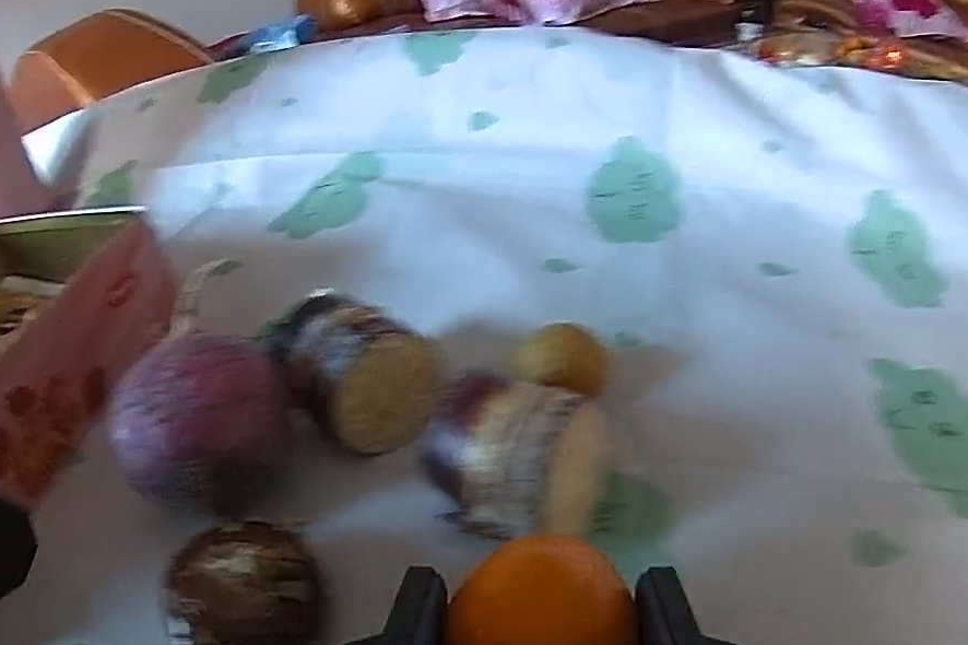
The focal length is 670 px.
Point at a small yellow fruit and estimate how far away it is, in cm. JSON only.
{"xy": [562, 356], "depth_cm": 18.8}
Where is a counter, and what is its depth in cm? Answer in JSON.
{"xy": [857, 537], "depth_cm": 15.8}
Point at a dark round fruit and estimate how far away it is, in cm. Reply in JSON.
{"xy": [245, 602], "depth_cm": 13.0}
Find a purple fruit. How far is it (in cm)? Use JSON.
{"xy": [201, 422], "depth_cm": 14.6}
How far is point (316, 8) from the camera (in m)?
2.100
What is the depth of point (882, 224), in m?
0.266
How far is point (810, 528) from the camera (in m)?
0.162
